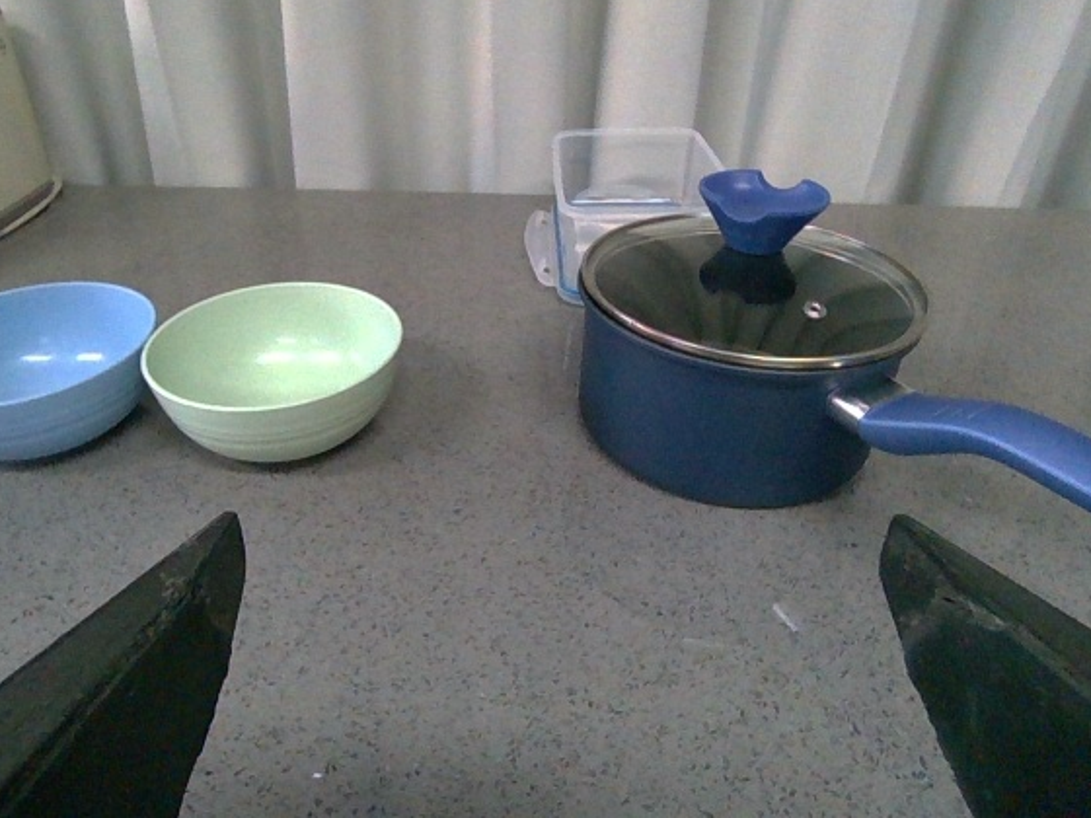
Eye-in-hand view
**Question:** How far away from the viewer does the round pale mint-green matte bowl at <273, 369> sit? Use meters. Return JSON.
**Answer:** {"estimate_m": 0.464}

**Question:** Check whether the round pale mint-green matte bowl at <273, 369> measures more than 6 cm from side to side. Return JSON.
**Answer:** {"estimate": true}

